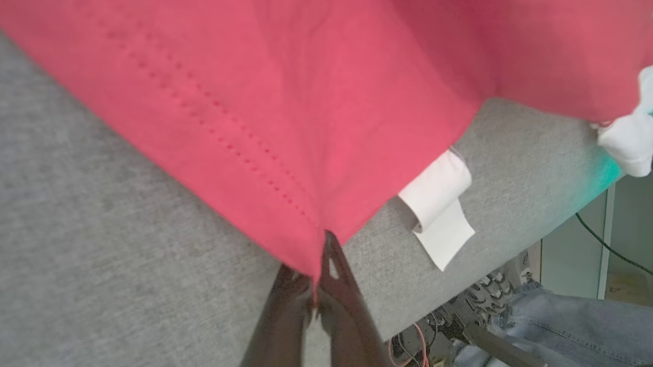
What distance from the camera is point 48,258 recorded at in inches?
2.43

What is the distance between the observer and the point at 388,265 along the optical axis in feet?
0.411

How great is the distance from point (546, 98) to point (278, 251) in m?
0.098

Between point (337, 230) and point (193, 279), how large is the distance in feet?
0.150

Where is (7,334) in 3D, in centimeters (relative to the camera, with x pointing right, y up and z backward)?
(-7.2, -3.4, -6.0)

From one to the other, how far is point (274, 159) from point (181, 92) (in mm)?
25

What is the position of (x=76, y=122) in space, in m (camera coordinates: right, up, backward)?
(-0.051, 0.013, -0.061)

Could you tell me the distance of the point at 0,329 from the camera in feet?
0.194

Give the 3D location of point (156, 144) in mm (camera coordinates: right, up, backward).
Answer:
(-36, 8, -65)

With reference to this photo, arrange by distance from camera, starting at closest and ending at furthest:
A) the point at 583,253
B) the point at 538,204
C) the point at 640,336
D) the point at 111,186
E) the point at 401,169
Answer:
the point at 111,186 < the point at 401,169 < the point at 538,204 < the point at 640,336 < the point at 583,253

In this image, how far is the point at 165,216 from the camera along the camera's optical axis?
7.3cm

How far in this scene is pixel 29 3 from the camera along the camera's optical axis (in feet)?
0.160

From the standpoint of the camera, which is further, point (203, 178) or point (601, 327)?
point (601, 327)

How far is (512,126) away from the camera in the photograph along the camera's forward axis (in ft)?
0.471

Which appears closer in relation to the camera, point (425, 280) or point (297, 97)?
point (297, 97)

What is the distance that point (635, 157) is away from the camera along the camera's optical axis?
0.648ft

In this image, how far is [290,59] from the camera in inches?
2.98

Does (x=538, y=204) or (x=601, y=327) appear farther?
(x=601, y=327)

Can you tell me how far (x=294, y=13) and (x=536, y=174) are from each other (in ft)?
0.529

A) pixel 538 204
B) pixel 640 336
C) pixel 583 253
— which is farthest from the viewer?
pixel 583 253

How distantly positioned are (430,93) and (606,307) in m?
0.761

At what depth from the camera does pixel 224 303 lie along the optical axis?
0.288ft
